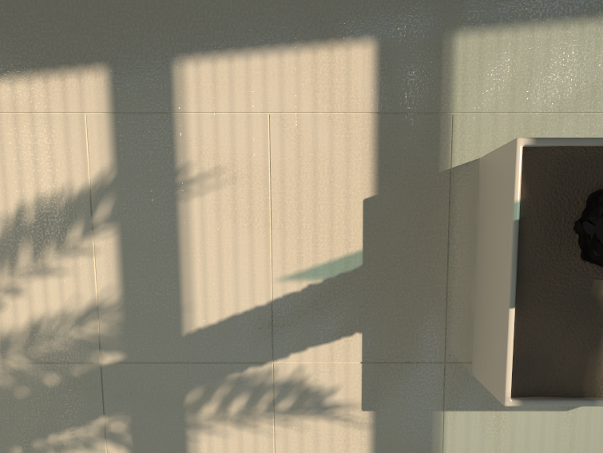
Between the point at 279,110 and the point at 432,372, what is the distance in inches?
54.8

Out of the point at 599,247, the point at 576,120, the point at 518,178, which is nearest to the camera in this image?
the point at 599,247

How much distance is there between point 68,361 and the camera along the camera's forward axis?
3315 mm

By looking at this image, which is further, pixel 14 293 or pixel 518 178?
pixel 14 293

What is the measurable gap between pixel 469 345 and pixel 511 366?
2.12ft

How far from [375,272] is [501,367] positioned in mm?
823

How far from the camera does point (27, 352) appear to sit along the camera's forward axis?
10.9ft

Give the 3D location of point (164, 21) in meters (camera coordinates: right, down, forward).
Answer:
(-0.59, -0.87, 3.31)

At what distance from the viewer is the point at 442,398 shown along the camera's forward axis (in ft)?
10.6

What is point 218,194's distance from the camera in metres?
3.29

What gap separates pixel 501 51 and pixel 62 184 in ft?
6.73

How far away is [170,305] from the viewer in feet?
10.8

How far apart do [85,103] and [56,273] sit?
0.78m

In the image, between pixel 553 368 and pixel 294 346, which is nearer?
pixel 553 368

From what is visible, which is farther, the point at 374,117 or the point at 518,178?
the point at 374,117

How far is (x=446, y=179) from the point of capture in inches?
128

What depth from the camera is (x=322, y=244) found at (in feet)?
10.7

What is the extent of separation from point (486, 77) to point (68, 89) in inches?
73.2

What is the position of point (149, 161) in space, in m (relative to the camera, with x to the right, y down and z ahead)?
(-0.68, -0.28, 3.31)

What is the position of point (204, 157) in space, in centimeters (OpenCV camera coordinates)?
(-44, -30, 330)

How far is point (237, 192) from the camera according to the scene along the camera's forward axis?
3289 mm

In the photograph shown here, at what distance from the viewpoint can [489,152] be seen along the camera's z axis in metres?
3.24

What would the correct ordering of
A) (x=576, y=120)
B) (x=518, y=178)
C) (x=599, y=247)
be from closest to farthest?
(x=599, y=247)
(x=518, y=178)
(x=576, y=120)
